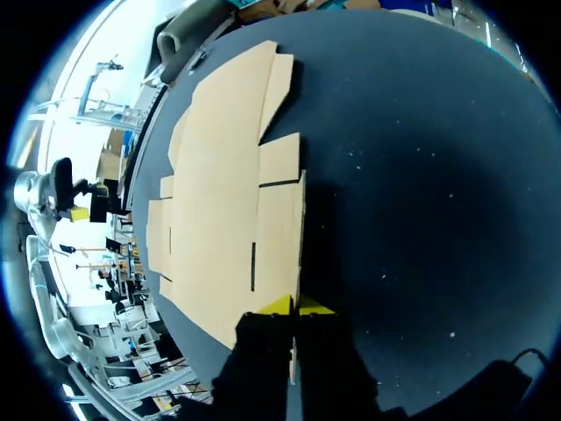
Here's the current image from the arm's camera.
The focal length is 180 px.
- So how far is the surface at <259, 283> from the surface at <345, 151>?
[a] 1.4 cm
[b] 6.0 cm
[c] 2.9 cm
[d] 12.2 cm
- [d]
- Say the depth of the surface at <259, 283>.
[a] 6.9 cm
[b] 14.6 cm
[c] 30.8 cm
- [b]
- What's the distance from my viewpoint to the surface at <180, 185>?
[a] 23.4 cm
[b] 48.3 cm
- [a]
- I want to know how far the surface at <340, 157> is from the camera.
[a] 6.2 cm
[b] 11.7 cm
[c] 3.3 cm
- [b]
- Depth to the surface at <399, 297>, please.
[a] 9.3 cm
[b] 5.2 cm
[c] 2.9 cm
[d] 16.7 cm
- [a]
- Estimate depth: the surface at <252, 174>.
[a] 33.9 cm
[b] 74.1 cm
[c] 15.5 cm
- [c]
